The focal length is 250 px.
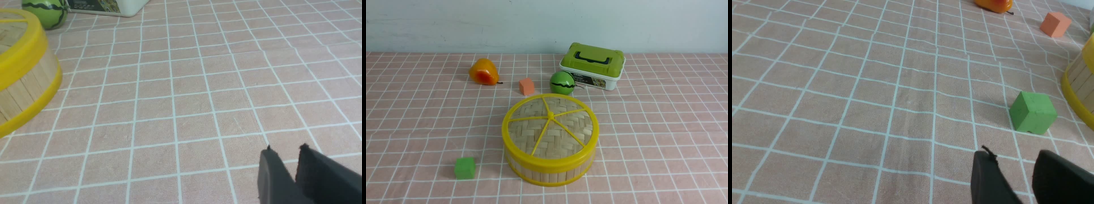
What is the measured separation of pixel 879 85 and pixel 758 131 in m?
0.13

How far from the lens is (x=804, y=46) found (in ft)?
1.05

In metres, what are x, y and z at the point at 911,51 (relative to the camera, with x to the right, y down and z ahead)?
(-0.004, -0.074, 0.355)

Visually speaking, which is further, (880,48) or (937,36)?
(937,36)

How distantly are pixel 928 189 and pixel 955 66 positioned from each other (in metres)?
0.19

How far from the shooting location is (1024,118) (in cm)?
27.3

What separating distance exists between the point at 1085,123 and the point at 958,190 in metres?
0.21

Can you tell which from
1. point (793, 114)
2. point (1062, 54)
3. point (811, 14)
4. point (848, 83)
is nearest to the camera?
point (793, 114)

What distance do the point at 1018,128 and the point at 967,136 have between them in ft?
0.20

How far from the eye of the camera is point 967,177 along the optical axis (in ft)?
0.76

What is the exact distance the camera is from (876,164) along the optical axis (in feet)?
0.73

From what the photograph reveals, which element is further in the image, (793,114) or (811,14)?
(811,14)

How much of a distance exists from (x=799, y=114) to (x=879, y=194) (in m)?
0.11

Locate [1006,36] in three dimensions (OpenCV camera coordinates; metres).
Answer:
(0.162, -0.120, 0.449)

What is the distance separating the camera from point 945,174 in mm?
230

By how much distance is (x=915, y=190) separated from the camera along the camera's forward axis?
0.701 ft

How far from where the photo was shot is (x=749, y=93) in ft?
0.83

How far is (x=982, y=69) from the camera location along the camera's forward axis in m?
0.36

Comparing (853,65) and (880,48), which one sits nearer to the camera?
(853,65)

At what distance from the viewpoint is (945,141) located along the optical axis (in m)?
0.26

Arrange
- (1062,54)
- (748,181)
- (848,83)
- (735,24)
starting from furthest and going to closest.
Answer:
(1062,54) → (735,24) → (848,83) → (748,181)

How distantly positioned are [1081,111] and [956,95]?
6.40 inches

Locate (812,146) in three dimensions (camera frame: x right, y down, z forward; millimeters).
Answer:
(-89, 36, 224)
